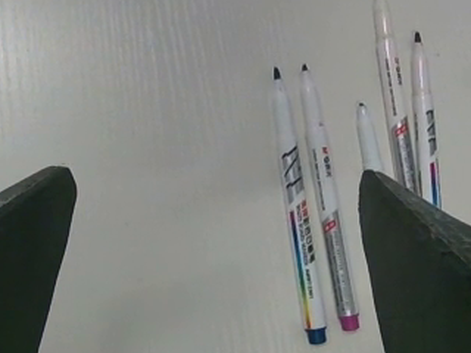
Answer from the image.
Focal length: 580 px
How far left or right should I steer the arm to line up with the blue-ended pen? I need it in mm. Use signs: + is right.
Answer: +27
From the tips of the fingers, how far forward along the approach axis is the pens? I need it in mm.
Answer: 70
I need to center on the pens. Shift left or right?
Answer: right
Tell me how much farther the gripper must advance to line up with the blue-ended pen. I need it in mm.
Answer: 66
